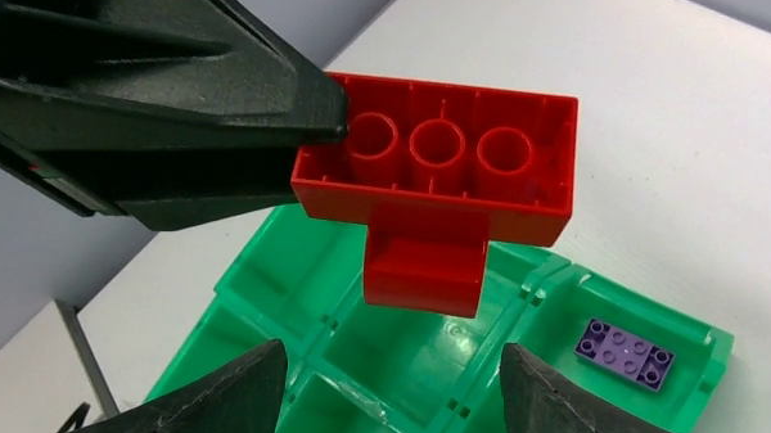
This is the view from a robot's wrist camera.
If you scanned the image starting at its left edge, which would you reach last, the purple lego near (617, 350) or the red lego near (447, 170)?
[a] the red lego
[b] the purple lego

[b] the purple lego

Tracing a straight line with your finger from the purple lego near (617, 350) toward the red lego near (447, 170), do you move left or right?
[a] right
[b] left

[b] left

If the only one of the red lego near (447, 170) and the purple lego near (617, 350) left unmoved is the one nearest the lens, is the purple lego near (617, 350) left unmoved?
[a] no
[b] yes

[a] no

